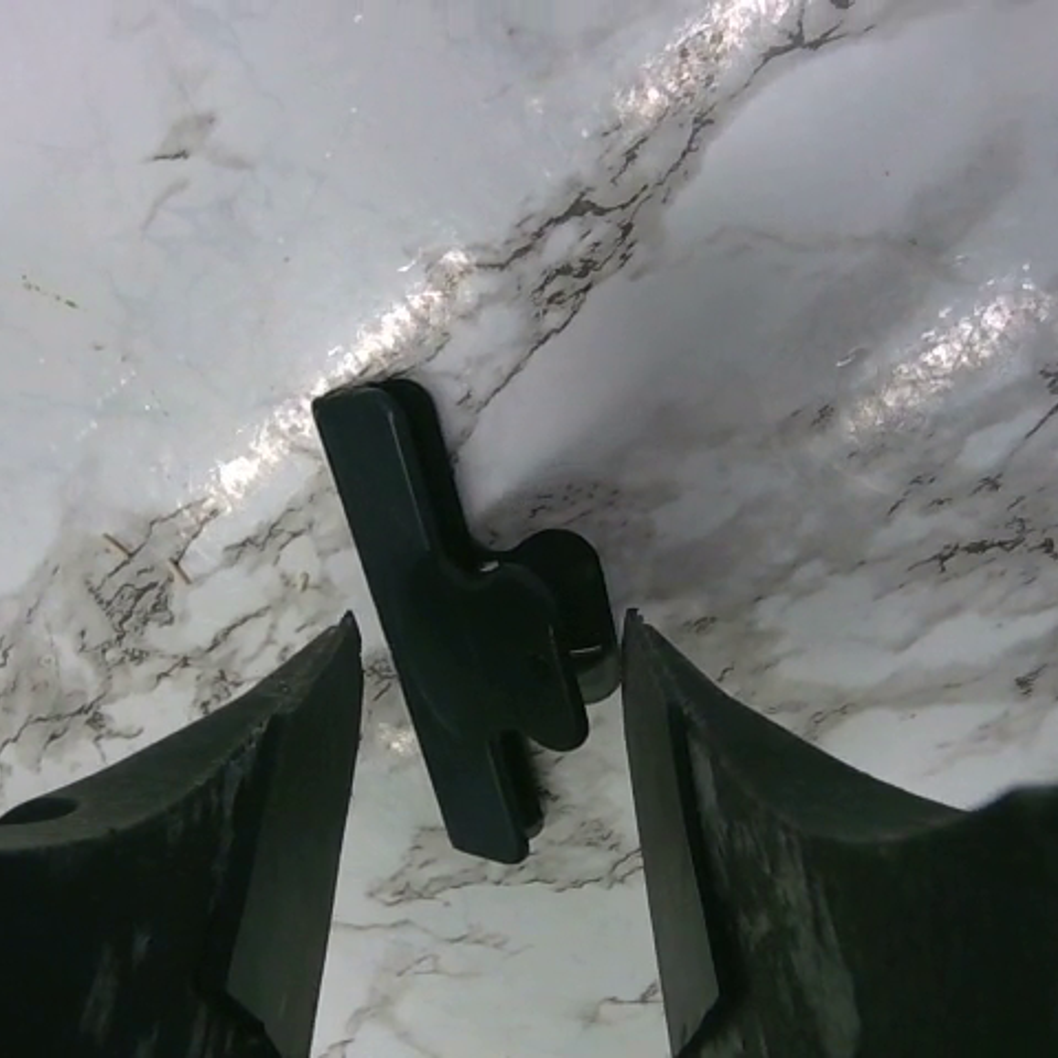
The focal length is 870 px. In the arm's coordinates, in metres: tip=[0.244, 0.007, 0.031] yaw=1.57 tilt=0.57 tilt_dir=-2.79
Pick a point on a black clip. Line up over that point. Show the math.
Black clip: pixel (503, 640)
Spot straight below the gripper: (495, 639)
Error right in the picture ≈ 0.001 m
Error up in the picture ≈ 0.000 m
Picture right, in the arm's axes = (cos(yaw), sin(yaw)) = (cos(1.57), sin(1.57)) = (0.001, 1.000)
Picture up, in the arm's axes = (-sin(yaw), cos(yaw)) = (-1.000, 0.001)
Move = error right × picture right + error up × picture up = 0.001 × (0.001, 1.000) + 0.000 × (-1.000, 0.001) = (0.000, 0.001) m
Goal = tip + move = (0.244, 0.007) + (0.000, 0.001) = (0.244, 0.008) m
Length of the move = √(0.000² + 0.001²) = 0.001 m
Lined up to begin with (within 0.02 m)? 0.001 < 0.02, so yes
